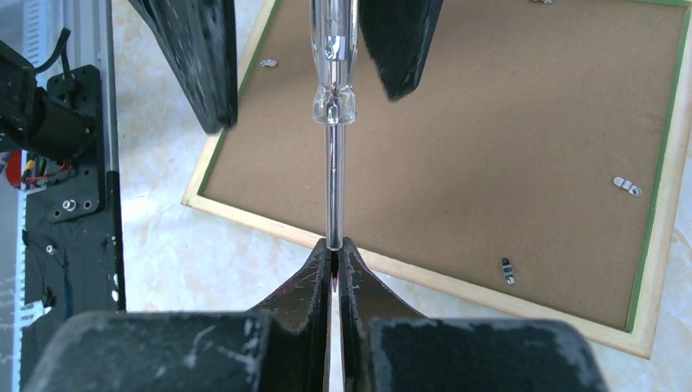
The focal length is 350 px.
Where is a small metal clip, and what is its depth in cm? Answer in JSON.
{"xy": [621, 183], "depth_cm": 30.4}
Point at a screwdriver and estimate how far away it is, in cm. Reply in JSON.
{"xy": [332, 85], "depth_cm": 9.9}
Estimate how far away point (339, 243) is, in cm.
12.7
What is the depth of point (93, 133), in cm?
42.0
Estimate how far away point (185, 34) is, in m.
0.068
